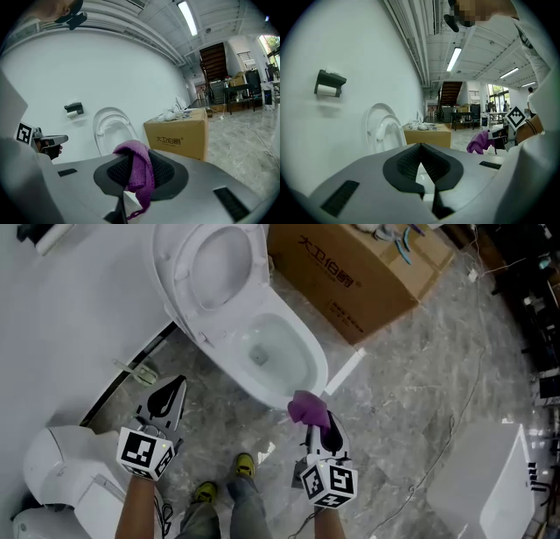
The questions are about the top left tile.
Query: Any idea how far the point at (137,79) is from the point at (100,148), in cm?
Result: around 112.0 cm
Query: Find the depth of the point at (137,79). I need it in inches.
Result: around 44.9 in
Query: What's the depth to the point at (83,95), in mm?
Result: around 632 mm
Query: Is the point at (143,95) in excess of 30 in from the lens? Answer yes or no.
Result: yes
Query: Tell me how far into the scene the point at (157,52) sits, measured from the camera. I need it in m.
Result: around 1.841 m
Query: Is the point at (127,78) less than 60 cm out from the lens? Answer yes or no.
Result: no
